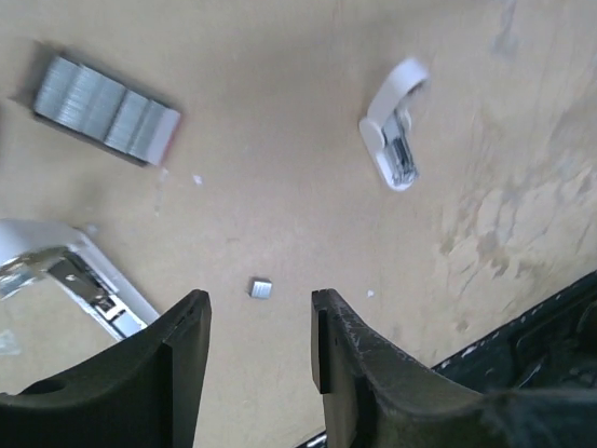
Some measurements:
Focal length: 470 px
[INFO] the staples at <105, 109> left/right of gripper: Left.
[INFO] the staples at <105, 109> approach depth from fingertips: 14.4 cm.
